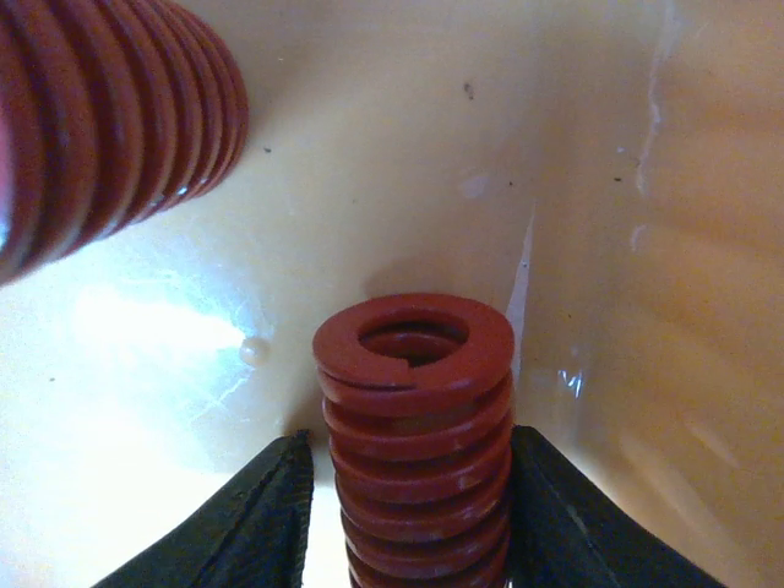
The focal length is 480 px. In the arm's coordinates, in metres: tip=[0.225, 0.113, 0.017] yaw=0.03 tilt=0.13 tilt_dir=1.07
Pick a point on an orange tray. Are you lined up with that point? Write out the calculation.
Orange tray: at (613, 221)
Spot straight below the gripper: (393, 455)
Error right in the picture ≈ 0.039 m
Error up in the picture ≈ 0.047 m
Picture right, in the arm's axes = (cos(yaw), sin(yaw)) = (cos(0.03), sin(0.03)) = (1.000, 0.030)
Picture up, in the arm's axes = (-sin(yaw), cos(yaw)) = (-0.030, 1.000)
Move = error right × picture right + error up × picture up = 0.039 × (1.000, 0.030) + 0.047 × (-0.030, 1.000) = (0.038, 0.048) m
Goal = tip + move = (0.225, 0.113) + (0.038, 0.048) = (0.263, 0.161) m
Distance to move = √(0.038² + 0.048²) = 0.061 m
Lined up (within 0.02 m)? 0.061 ≥ 0.02, so no
